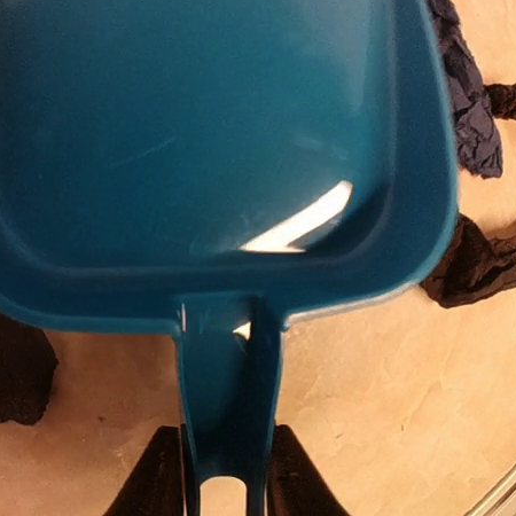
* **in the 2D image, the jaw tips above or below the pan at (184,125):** below
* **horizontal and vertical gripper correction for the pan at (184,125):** 0.010 metres to the left / 0.069 metres up
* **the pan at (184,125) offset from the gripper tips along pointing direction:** 0.041 metres
